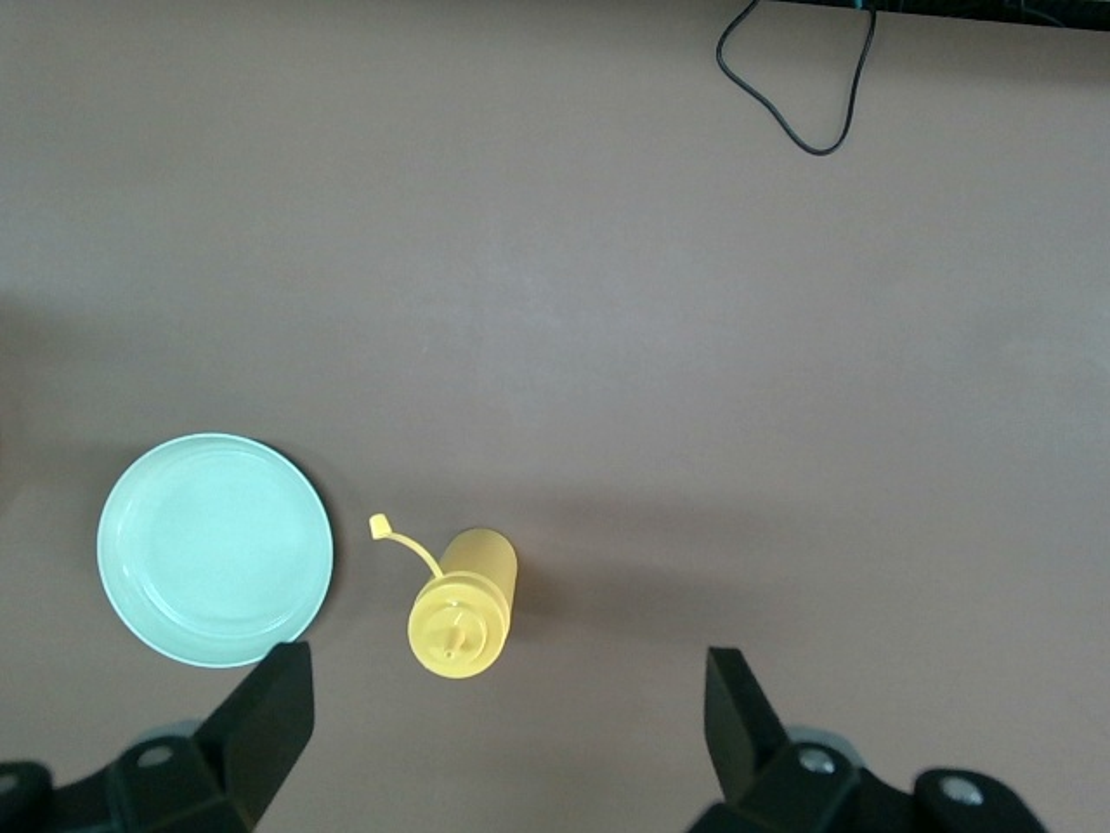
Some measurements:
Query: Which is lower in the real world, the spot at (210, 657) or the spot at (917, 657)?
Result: spot at (917, 657)
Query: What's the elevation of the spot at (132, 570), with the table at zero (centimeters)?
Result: 1.5
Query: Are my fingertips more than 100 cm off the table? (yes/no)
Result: no
